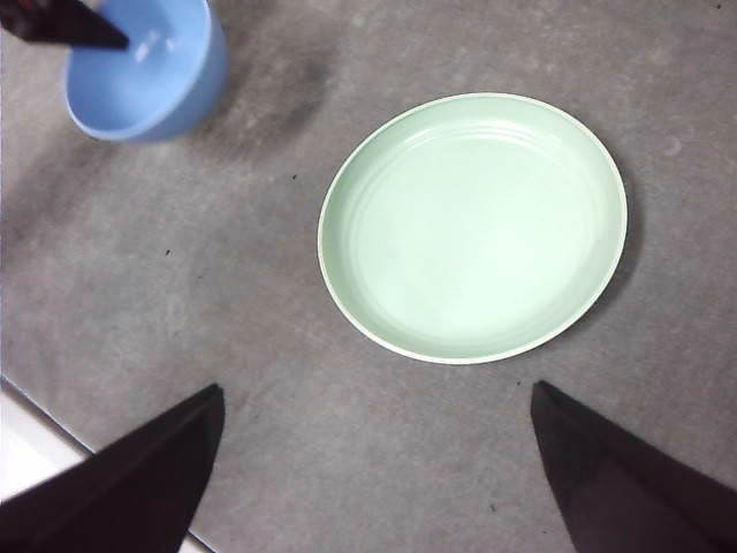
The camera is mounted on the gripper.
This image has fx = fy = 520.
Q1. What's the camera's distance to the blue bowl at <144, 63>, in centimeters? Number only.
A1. 45.5

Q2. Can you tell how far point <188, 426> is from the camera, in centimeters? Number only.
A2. 10.2

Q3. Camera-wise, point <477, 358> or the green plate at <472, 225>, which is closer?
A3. point <477, 358>

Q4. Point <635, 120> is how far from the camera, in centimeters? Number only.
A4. 36.3

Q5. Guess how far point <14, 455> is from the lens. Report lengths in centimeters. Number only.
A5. 39.4

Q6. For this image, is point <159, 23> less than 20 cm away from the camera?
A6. No.

